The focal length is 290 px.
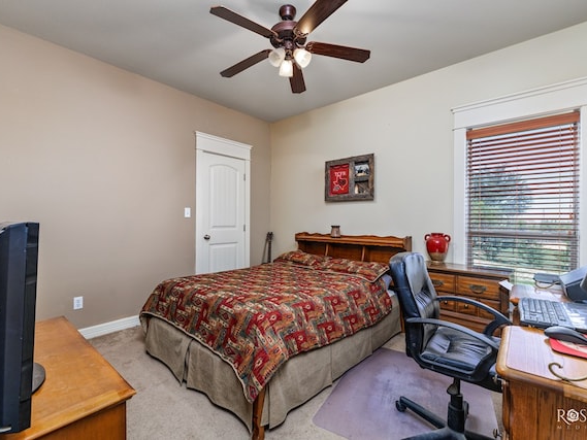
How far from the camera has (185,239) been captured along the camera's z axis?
3.61m

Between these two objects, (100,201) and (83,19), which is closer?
(83,19)

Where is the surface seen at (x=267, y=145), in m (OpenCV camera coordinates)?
(-0.43, -1.21, 4.71)

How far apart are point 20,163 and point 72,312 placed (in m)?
1.43

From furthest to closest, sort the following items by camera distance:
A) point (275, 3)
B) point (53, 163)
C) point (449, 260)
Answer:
1. point (449, 260)
2. point (53, 163)
3. point (275, 3)

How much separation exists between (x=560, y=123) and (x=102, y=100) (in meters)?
4.26

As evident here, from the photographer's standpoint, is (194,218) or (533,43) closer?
(533,43)

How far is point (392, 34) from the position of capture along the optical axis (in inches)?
99.2

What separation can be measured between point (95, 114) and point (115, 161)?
0.48 metres

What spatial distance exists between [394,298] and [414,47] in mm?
2396

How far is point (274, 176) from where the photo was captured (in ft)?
15.4

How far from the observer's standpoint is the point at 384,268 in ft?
9.70

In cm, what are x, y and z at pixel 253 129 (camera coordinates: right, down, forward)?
(-63, -140, 447)

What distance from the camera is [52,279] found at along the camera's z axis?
2.59 meters

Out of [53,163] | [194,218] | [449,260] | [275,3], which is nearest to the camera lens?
[275,3]

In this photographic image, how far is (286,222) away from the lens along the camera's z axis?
452 cm

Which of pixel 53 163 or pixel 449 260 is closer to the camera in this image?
pixel 53 163

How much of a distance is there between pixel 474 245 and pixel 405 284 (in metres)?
1.73

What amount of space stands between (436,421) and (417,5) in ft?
9.06

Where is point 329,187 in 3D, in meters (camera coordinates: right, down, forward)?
(0.48, -0.44, 3.94)

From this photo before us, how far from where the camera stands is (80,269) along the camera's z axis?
9.07 ft

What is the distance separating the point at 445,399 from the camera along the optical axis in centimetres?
196

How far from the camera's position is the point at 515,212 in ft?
9.06
